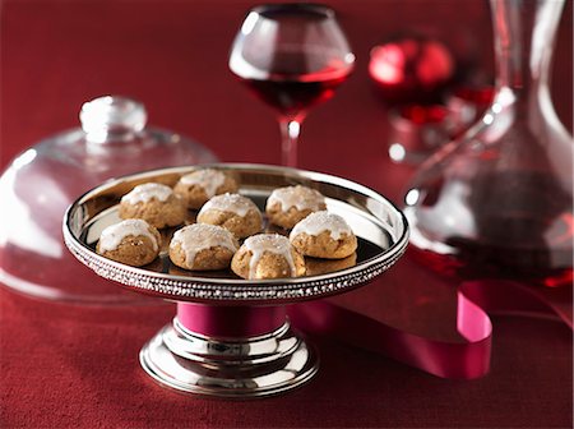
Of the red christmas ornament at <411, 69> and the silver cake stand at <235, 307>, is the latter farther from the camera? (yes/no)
No.
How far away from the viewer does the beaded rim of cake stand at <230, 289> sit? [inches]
45.5
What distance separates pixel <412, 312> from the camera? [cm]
140.6
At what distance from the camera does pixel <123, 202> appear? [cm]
130.9
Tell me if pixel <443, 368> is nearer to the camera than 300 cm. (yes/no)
Yes.
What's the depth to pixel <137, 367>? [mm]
1288
